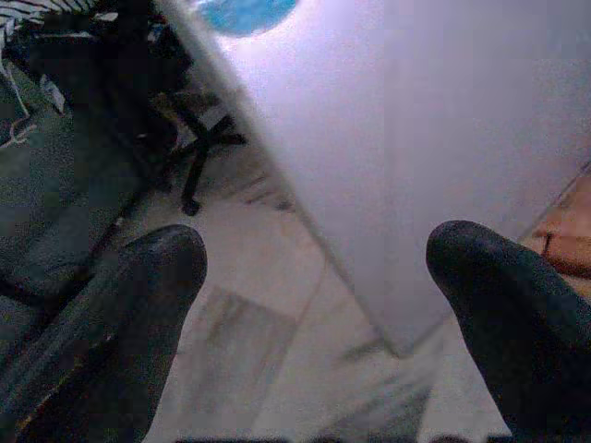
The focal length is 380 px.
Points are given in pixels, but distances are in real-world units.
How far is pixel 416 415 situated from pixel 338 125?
0.599 m

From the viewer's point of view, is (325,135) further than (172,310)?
Yes

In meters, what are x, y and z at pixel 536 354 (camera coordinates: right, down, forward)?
(0.041, 0.023, 0.063)

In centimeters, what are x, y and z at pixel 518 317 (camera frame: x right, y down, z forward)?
(4.0, 1.8, 6.8)

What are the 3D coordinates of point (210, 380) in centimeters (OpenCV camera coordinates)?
(-21.0, 38.3, 89.7)

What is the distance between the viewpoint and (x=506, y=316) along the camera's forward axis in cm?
7.1

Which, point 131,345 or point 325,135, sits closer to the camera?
point 131,345

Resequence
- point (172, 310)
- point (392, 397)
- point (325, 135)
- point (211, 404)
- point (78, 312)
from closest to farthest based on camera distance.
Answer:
point (78, 312) → point (172, 310) → point (325, 135) → point (392, 397) → point (211, 404)

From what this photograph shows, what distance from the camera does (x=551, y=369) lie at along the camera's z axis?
0.061 m

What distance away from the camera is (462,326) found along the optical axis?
0.091 metres

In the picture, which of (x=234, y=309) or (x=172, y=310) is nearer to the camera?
(x=172, y=310)

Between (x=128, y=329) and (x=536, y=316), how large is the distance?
0.071 meters

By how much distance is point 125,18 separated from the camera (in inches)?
37.12

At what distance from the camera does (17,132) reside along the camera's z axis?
3.632ft

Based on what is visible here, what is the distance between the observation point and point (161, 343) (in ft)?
0.256

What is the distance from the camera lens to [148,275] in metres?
0.073

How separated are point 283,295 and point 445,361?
0.403 metres

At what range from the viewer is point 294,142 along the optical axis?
268 mm

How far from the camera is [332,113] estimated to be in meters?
0.274

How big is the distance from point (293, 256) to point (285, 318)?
0.566 feet

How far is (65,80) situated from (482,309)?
3.989 feet

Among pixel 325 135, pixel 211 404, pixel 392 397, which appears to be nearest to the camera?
pixel 325 135

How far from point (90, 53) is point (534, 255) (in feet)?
3.630
